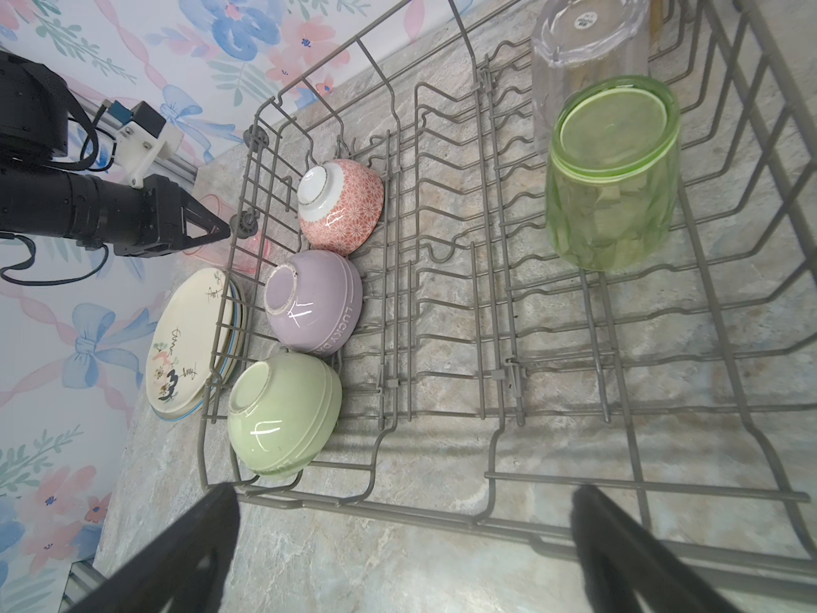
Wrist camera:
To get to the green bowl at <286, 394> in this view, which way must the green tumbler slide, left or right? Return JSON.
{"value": "left"}

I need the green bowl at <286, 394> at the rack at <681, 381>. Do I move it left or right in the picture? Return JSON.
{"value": "right"}

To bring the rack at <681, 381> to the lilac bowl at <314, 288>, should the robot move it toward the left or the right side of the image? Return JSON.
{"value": "left"}

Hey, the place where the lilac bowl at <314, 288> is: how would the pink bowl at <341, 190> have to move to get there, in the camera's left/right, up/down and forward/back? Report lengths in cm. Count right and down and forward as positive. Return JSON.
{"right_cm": -2.0, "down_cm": 10.1, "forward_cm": -3.5}

